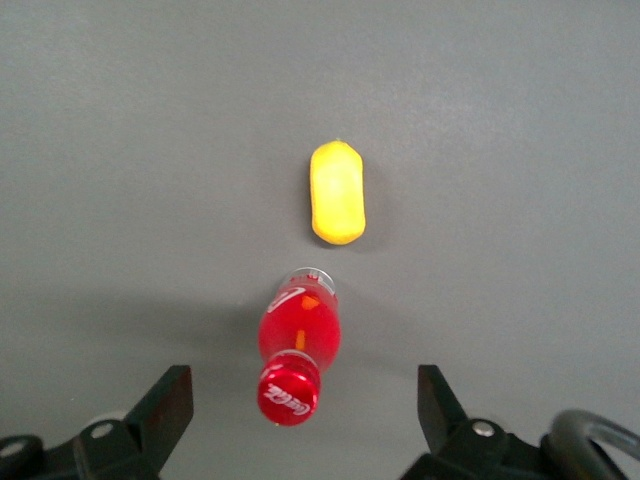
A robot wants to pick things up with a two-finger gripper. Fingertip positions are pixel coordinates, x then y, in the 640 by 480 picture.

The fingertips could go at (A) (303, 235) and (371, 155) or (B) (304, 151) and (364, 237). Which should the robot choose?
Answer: B

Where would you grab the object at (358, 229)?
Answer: [[298, 196], [371, 191]]

